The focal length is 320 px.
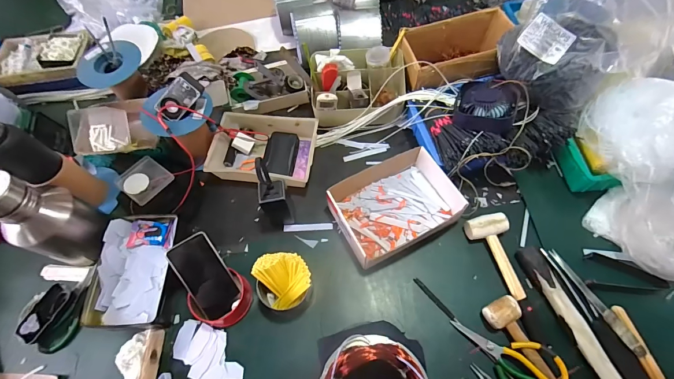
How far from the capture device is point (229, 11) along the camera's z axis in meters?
1.11

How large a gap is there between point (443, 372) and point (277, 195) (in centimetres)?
45.2

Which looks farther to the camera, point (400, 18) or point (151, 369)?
point (400, 18)

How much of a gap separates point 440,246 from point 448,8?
2.664ft

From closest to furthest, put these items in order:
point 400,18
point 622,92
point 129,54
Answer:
point 622,92, point 129,54, point 400,18

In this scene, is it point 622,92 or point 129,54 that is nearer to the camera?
point 622,92

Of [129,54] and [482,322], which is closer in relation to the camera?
[482,322]

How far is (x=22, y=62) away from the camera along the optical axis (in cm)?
93.4

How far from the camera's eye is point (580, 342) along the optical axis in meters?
0.58

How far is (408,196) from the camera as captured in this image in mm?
719

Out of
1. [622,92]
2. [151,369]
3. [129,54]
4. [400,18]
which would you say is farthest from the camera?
[400,18]

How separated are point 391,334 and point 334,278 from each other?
0.15m

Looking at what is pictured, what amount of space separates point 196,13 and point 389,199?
36.75 inches

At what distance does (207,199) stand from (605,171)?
34.48 inches

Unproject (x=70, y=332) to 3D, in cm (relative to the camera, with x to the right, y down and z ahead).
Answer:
(-53.2, 28.6, 64.4)

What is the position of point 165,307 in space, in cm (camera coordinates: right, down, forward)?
(-34.2, 23.6, 64.2)

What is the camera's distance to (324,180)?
80.0 centimetres

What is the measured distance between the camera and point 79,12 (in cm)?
100.7

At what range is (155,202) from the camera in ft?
2.42

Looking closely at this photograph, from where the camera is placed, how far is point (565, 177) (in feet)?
2.46

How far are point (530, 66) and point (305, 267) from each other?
60.8 centimetres

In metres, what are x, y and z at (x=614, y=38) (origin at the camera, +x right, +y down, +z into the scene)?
(0.546, -0.298, 0.635)

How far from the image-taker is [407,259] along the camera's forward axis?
669 mm
